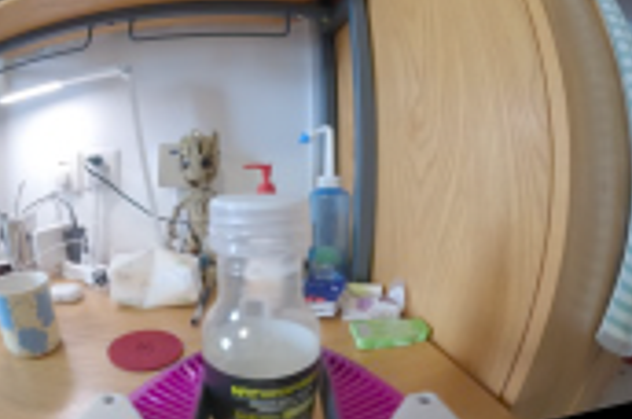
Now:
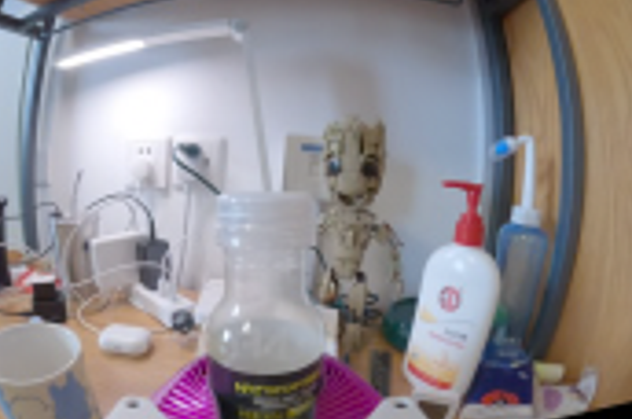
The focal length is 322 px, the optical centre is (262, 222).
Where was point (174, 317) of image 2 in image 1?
[93, 275]
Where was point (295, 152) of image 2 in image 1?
[165, 156]
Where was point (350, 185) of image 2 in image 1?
[196, 174]
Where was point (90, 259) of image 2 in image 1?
[32, 246]
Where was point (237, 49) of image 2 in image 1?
[125, 85]
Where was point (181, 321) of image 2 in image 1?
[98, 276]
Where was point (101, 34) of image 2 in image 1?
[28, 74]
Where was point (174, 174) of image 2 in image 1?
[85, 179]
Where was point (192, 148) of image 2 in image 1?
[97, 159]
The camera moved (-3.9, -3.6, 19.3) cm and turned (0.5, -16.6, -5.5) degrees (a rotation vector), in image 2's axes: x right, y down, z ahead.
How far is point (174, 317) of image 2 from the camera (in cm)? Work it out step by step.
Match in image 1: (93, 275)
Lens distortion: too large to triangulate
Depth by eye: about 34.8 cm
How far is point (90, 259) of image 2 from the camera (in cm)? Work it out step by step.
Match in image 1: (32, 246)
Lens distortion: too large to triangulate
Depth by eye: about 41.2 cm
